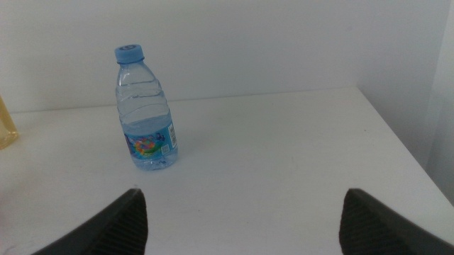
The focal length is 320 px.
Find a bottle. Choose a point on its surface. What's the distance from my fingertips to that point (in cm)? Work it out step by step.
Where the fingertips would meet: pixel (244, 212), depth ≈ 11.9 cm
Bottle: pixel (144, 110), depth ≈ 41.0 cm
Forward = object depth − fingertip depth = 41.0 − 11.9 = 29.1 cm
Right of the fingertips ≈ -11.2 cm
Down from the fingertips ≈ -5.2 cm
Distance = √(forward² + right² + down²) = √(29.1² + (-11.2)² + (-5.2)²) = 31.6 cm
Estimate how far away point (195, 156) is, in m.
0.471
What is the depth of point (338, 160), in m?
0.433
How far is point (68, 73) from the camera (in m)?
0.646
